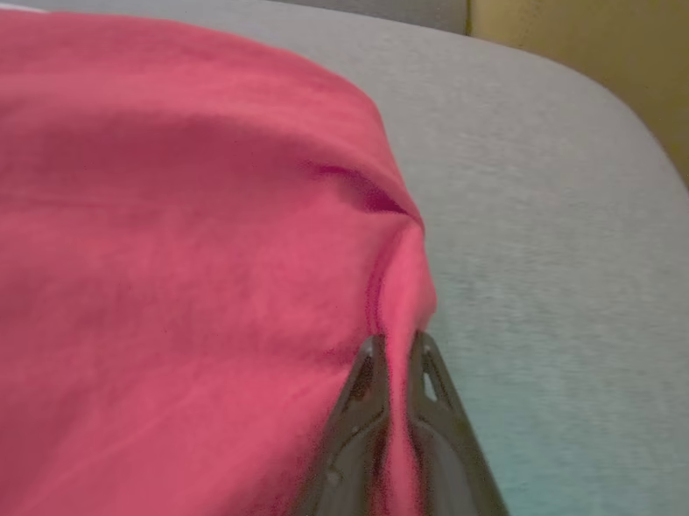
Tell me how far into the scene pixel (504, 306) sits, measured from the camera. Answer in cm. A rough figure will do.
16 cm
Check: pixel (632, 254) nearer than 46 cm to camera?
yes
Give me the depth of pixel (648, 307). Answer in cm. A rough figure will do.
17 cm
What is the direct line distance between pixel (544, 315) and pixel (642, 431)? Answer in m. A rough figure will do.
0.05 m
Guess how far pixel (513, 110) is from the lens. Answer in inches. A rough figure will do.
10 in
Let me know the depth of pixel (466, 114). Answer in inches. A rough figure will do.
9 in
